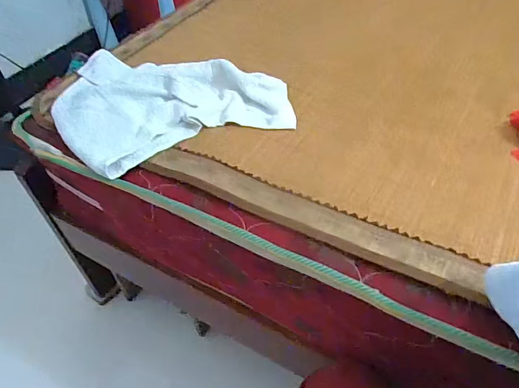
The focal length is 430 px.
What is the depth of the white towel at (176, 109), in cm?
73.9
